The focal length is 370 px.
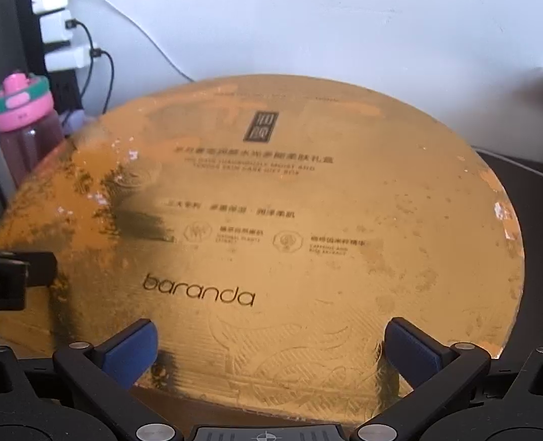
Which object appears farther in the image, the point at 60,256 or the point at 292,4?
the point at 292,4

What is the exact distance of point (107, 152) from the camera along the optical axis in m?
0.27

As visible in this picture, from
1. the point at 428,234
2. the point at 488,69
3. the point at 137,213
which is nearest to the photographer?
the point at 428,234

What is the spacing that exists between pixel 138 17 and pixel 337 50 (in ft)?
0.97

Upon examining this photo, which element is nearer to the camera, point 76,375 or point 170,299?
point 76,375

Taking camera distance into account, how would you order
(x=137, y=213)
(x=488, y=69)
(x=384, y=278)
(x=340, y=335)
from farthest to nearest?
(x=488, y=69), (x=137, y=213), (x=384, y=278), (x=340, y=335)

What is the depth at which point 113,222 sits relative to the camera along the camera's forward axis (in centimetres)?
21.3

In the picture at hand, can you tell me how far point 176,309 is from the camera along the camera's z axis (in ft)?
0.55

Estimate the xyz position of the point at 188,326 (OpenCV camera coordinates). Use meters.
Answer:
(-0.037, 0.047, 0.160)

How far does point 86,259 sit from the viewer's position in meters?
0.19

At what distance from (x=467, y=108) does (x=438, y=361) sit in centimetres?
48.4

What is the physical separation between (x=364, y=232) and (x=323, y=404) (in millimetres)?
96

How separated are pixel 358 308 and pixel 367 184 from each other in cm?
9.1

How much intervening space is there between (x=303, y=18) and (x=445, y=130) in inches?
10.98

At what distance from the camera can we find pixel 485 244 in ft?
0.61

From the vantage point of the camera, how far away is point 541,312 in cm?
26.0

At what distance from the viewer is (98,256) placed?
194mm

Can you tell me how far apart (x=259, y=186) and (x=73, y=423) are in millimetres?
187

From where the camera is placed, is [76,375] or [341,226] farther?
[341,226]

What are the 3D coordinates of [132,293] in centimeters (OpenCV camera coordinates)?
(-6.9, 3.5, 17.5)

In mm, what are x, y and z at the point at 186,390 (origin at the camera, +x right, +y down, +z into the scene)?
(-35, 69, 138)

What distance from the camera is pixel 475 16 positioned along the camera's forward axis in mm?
387

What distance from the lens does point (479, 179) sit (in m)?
0.23
